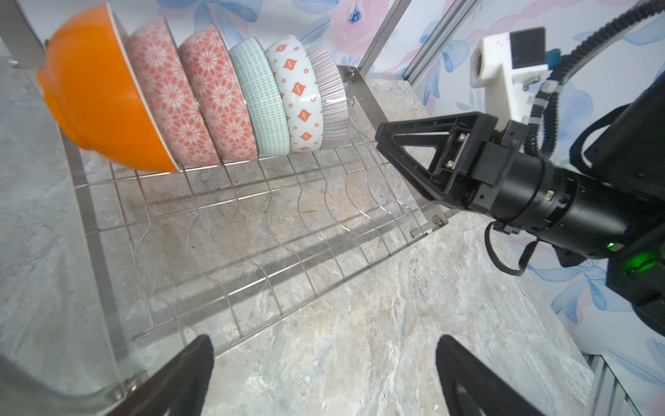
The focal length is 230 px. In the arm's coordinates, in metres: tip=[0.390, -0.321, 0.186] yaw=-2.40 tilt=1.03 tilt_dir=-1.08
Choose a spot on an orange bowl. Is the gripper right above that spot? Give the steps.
Orange bowl: at (97, 94)
Spot straight below the gripper: (256, 352)
Offset right in the image ~ -0.138 m
Offset up in the image ~ 0.133 m
Image right, in the arm's axes = (cos(yaw), sin(yaw)) = (cos(-2.40), sin(-2.40)) = (-0.737, -0.675)
Image up, in the arm's axes = (-sin(yaw), cos(yaw)) = (0.675, -0.737)
Move = offset right * image right + offset up * image up = -0.138 * (-0.737, -0.675) + 0.133 * (0.675, -0.737) = (0.191, -0.005) m
Target = tip + move = (0.390, -0.321) + (0.191, -0.005) = (0.581, -0.326) m
Distance to move = sqrt(0.191**2 + (-0.005)**2) = 0.191 m
Lined up (within 0.02 m)? 0.191 >= 0.02, so no
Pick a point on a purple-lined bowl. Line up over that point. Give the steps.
Purple-lined bowl: at (333, 104)
Spot straight below the gripper: (256, 352)
Offset right in the image ~ 0.030 m
Offset up in the image ~ 0.215 m
Image right, in the arm's axes = (cos(yaw), sin(yaw)) = (cos(-2.40), sin(-2.40)) = (-0.737, -0.675)
Image up, in the arm's axes = (-sin(yaw), cos(yaw)) = (0.675, -0.737)
Move = offset right * image right + offset up * image up = 0.030 * (-0.737, -0.675) + 0.215 * (0.675, -0.737) = (0.123, -0.179) m
Target = tip + move = (0.390, -0.321) + (0.123, -0.179) = (0.513, -0.500) m
Distance to move = sqrt(0.123**2 + (-0.179)**2) = 0.217 m
Already lined up (within 0.02 m)? 0.217 >= 0.02, so no
